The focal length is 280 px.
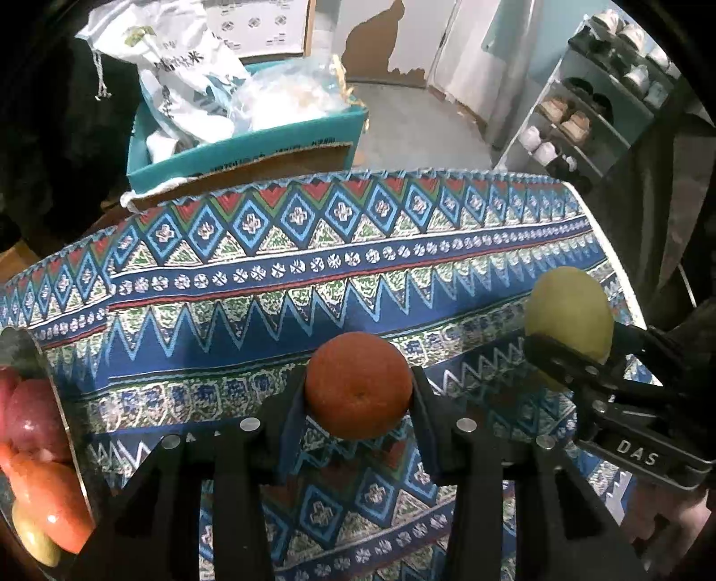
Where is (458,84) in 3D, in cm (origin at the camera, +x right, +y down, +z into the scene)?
(59.4, -126.8, 114.5)

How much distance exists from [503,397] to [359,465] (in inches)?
5.02

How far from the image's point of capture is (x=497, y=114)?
0.964 m

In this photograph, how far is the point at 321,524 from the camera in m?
0.123

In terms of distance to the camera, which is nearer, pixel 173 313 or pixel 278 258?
pixel 173 313

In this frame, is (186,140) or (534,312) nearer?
(534,312)

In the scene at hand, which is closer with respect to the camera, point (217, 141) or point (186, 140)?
point (217, 141)

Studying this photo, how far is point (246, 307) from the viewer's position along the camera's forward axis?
0.172 metres

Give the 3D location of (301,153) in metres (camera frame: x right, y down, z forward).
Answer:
(-0.078, -0.213, 0.347)

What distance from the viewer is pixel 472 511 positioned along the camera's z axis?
0.136 ft

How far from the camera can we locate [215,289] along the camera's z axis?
169 mm

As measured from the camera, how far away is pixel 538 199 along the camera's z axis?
28.7 centimetres

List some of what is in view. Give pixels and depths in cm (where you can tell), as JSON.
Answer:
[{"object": "mango", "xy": [568, 313], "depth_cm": 11.4}, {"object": "teal box", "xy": [251, 148], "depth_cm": 29.6}, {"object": "metal bowl", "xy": [24, 348]}, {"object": "patterned tablecloth", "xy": [313, 267], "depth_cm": 19.7}, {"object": "shoe rack", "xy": [595, 107]}]

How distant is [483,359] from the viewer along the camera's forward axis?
203mm

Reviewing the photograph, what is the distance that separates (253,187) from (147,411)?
18.1 cm

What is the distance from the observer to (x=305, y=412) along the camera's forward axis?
9.9 centimetres

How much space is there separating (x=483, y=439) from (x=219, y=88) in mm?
466

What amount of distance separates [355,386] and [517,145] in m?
1.155
